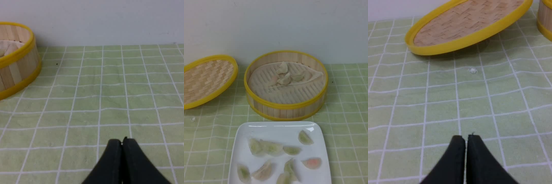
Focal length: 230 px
**Question:** Need the closer of the spot at [158, 72] and the spot at [36, 135] to the camera.
**Answer:** spot at [36, 135]

**Question:** Which is further into the scene, the spot at [12, 110] or the spot at [25, 155]?
**Answer:** spot at [12, 110]

**Question:** The spot at [20, 52] — depth in m? Roughly is fine.
**Answer:** 0.44

**Question:** If I'm looking through this camera, how far away is the spot at [125, 78] in m? Roughly is fine.
**Answer:** 0.47

